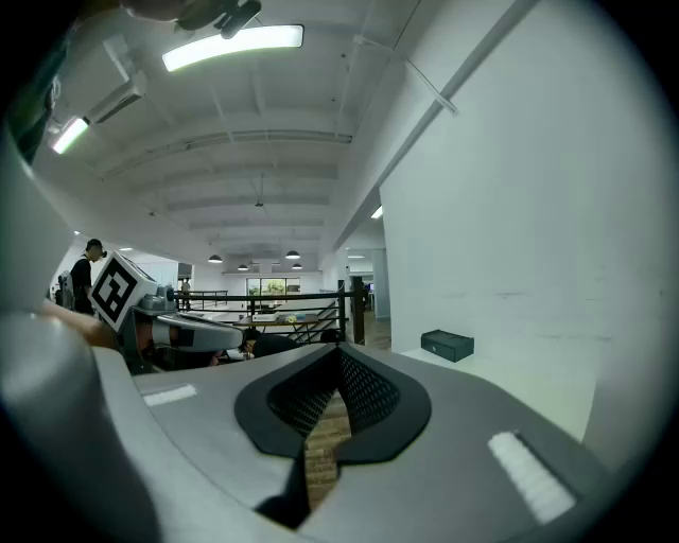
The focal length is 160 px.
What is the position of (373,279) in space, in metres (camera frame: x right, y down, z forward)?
(0.955, 0.403, 4.631)

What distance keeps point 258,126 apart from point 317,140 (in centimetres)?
90.0

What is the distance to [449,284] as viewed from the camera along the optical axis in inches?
30.42

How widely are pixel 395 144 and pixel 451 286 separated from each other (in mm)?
1162

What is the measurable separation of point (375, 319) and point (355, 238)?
8.022ft

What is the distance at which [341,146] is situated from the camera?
2466 millimetres

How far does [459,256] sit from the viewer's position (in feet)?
2.311

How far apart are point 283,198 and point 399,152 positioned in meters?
3.350

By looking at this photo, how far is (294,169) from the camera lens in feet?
9.578

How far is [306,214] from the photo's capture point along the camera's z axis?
4587mm

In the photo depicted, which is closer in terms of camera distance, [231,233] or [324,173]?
[324,173]

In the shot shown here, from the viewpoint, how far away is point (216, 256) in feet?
14.868

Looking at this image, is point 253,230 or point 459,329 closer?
point 459,329

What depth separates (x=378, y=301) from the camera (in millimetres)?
4485

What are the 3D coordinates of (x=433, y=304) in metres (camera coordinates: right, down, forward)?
(0.559, 0.239, 0.883)

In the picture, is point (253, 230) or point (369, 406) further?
point (253, 230)

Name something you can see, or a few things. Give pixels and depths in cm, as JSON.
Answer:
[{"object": "box", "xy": [447, 345], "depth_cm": 61.2}]

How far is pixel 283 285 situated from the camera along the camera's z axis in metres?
4.954
